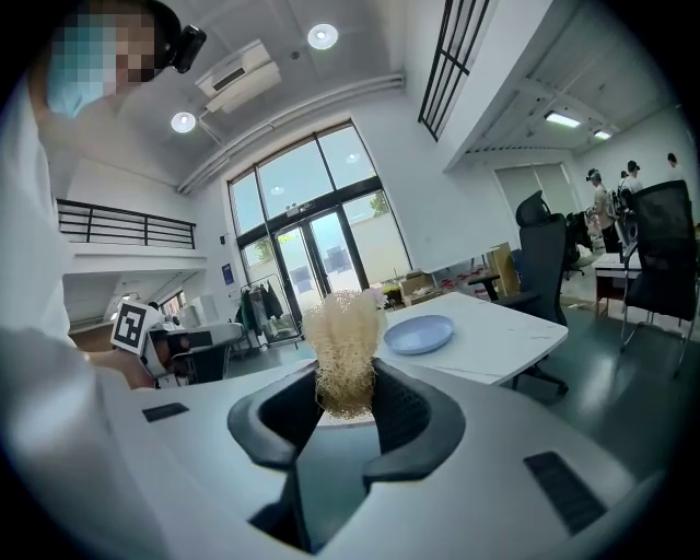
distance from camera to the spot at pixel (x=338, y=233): 318cm
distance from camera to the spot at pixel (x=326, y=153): 314cm
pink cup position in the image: pink cup not found
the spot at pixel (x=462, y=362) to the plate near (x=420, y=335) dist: 24cm
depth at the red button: not in this picture
